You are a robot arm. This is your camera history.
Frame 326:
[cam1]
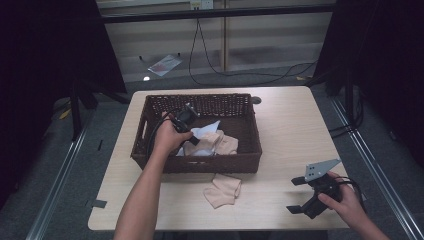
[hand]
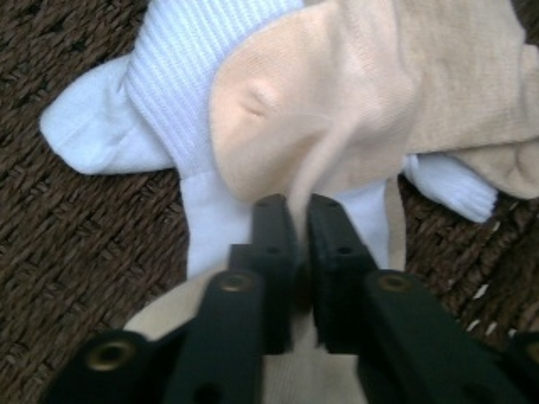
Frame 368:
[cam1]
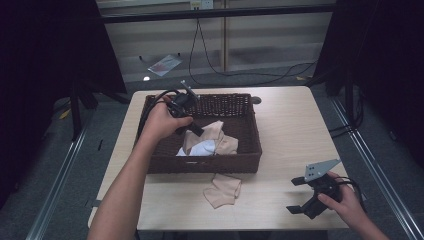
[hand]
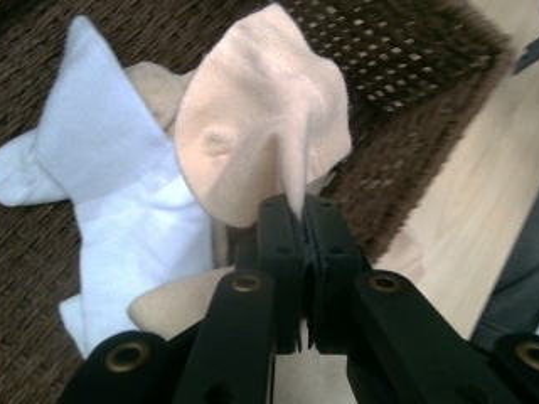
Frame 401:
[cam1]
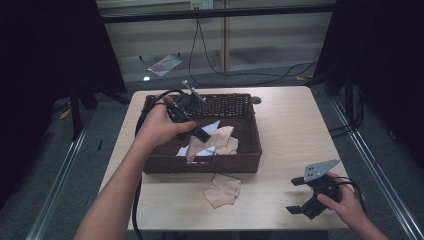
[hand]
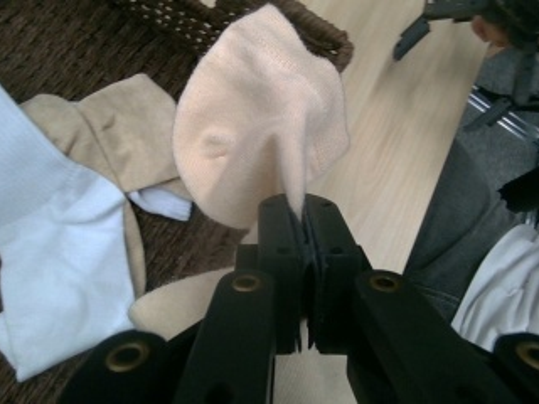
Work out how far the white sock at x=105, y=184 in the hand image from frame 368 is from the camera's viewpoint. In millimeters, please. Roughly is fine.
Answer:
The white sock at x=105, y=184 in the hand image from frame 368 sits about 219 millimeters away.
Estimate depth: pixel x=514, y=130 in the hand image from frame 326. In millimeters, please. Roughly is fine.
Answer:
The camera is 150 millimeters from pixel x=514, y=130 in the hand image from frame 326.
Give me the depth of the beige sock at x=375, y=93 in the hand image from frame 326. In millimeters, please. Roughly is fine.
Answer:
I'd say 105 millimeters.
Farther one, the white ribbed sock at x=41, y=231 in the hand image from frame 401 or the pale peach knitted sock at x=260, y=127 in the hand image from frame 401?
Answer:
It's the white ribbed sock.
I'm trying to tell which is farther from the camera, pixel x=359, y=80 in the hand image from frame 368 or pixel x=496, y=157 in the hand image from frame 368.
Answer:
Pixel x=496, y=157 in the hand image from frame 368 lies farther out.
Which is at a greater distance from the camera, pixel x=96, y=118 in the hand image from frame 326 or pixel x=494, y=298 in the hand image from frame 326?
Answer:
Pixel x=494, y=298 in the hand image from frame 326 is more distant.
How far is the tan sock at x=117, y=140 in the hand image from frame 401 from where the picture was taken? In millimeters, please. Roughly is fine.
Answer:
Approximately 268 millimeters.
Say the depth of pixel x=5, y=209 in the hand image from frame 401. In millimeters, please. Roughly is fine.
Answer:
236 millimeters.
